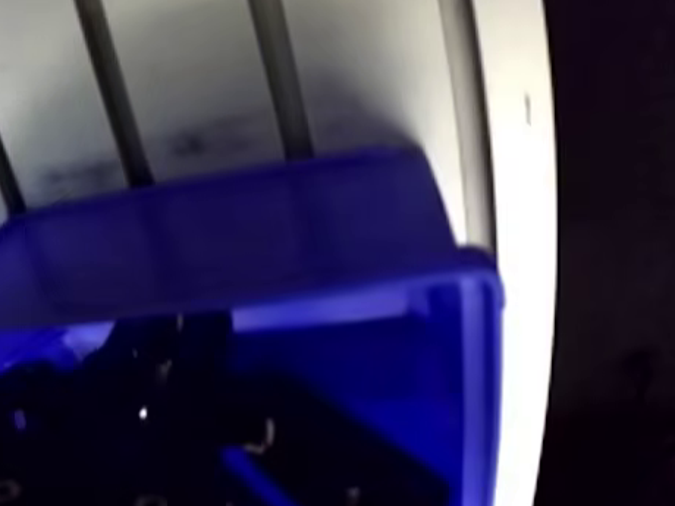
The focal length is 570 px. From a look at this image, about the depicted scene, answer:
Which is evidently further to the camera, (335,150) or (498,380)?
(335,150)

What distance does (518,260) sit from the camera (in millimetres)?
174

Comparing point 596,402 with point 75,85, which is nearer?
point 75,85

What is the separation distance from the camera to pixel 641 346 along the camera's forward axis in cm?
133.2

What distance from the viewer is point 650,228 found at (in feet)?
3.845

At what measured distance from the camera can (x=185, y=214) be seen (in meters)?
0.135

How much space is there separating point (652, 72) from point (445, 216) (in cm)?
115.5

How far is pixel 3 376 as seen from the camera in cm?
11.6

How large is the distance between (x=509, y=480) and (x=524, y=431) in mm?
30

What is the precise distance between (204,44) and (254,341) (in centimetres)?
9.9

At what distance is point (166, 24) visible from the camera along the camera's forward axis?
0.465 ft

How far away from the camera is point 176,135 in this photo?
157 mm

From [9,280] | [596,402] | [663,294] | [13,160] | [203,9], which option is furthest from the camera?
[596,402]

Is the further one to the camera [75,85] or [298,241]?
[75,85]

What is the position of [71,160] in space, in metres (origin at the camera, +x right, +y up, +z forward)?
(-0.083, 0.030, 0.162)

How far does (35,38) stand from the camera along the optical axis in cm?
14.3

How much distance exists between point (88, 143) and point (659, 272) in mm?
1385

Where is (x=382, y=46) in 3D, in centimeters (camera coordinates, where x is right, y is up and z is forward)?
(1.3, 5.6, 14.4)

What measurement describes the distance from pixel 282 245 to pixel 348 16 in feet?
0.229

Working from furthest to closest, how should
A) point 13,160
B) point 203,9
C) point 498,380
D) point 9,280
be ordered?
point 13,160
point 203,9
point 9,280
point 498,380

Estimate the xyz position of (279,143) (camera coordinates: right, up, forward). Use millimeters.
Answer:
(-16, 31, 158)

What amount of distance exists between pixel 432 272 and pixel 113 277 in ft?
0.212

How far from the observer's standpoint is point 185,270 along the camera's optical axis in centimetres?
10.8
